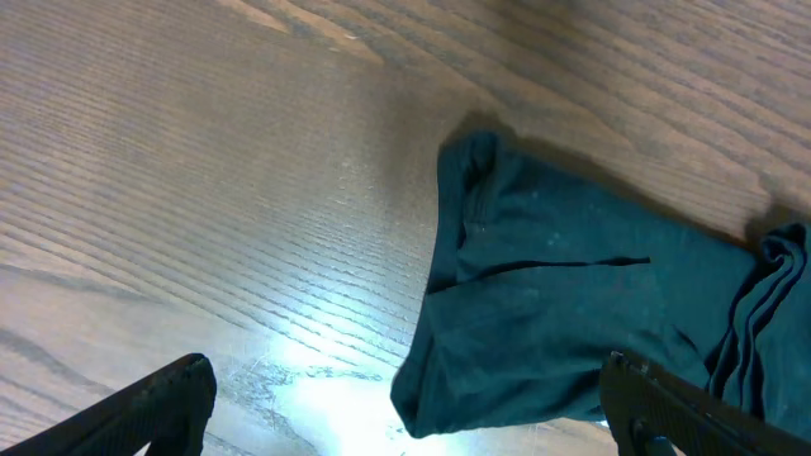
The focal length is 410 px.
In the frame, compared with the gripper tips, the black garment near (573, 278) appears higher.
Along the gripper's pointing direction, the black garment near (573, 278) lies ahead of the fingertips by 13.9 centimeters.
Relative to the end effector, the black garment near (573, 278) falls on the right.
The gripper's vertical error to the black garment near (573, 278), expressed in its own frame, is 6.3 centimeters down.
